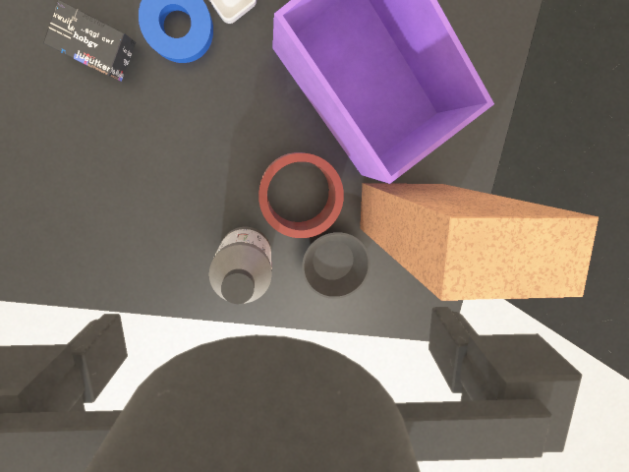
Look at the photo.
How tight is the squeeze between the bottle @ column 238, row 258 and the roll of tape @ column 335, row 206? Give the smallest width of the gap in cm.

2.1

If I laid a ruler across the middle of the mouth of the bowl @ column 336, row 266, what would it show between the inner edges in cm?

7.9

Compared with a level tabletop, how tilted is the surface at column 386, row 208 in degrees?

90

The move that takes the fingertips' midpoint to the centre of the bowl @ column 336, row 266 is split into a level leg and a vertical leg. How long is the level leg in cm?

10.7

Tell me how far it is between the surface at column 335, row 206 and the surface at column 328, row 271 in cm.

10.0

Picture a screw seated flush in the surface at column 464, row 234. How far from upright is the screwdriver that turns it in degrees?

0

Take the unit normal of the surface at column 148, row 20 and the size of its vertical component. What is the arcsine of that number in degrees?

90

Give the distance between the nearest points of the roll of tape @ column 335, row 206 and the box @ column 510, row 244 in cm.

3.2

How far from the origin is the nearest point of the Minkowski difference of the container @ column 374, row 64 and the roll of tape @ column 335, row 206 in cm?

2.7

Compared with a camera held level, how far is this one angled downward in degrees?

75

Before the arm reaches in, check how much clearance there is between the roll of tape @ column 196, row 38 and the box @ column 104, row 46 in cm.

1.3

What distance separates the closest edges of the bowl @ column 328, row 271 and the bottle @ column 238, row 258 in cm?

3.7

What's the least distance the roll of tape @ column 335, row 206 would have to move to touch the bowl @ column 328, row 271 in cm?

0.8

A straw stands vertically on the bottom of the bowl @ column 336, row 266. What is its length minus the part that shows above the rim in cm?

2.4

